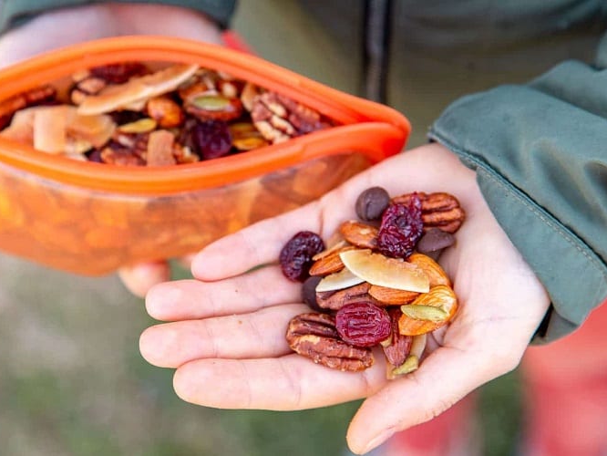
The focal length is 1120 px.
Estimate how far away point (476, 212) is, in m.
0.487
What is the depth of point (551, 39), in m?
0.549
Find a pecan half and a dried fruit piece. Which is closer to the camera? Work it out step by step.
Pecan half: at (325, 344), depth ≈ 45.4 cm
Dried fruit piece: at (137, 89), depth ≈ 53.5 cm
Comparison: 45.4 < 53.5
Closer to the camera: pecan half
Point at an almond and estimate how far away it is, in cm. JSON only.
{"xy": [392, 295], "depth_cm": 46.9}
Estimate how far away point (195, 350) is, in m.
0.442
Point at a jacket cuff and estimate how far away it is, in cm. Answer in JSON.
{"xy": [532, 191], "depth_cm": 44.9}
